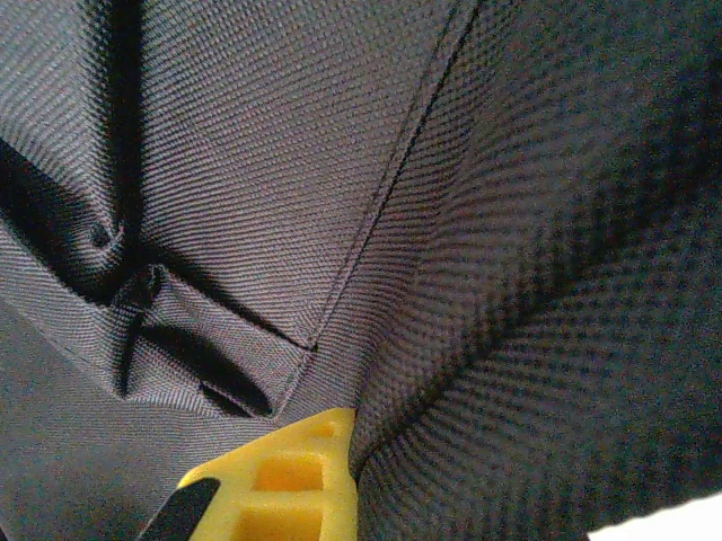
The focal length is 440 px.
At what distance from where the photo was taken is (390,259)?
9.2cm

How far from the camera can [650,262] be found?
0.144 feet

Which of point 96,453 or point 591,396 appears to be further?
point 96,453

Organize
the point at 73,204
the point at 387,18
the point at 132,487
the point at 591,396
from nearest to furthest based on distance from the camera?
the point at 591,396
the point at 387,18
the point at 73,204
the point at 132,487

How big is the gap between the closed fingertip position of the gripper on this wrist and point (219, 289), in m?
0.049

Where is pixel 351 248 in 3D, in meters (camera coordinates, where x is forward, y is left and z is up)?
(0.094, 0.001, 0.004)

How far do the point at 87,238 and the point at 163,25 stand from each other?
0.056 metres

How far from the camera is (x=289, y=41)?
0.078 m

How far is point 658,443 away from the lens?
0.120ft

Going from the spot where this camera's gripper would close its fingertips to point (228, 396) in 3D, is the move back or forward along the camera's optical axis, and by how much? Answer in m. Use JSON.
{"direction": "forward", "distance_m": 0.024}

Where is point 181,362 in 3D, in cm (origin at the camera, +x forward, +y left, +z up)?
(11.9, 4.8, -2.5)

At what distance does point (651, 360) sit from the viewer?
3.9 centimetres

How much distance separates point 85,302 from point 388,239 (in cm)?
8.1

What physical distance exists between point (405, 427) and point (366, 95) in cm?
5.7

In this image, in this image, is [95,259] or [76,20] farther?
[95,259]

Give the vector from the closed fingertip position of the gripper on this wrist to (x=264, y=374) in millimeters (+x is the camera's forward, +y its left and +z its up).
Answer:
(22, 26, 6)

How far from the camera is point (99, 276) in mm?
113

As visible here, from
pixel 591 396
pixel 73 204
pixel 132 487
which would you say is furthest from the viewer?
pixel 132 487

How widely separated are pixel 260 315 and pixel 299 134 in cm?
4.6

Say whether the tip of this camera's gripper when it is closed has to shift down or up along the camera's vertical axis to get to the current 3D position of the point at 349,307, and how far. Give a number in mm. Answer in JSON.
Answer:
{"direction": "up", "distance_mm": 25}

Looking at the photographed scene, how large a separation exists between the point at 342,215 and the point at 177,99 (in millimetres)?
41

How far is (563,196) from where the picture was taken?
4.6 cm

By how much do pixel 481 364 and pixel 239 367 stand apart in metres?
0.081

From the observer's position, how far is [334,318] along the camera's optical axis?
102 mm

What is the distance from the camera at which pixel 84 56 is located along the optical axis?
0.084 meters

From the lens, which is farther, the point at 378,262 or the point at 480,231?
the point at 378,262

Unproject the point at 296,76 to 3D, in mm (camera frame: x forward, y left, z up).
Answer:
(81, 11, 35)
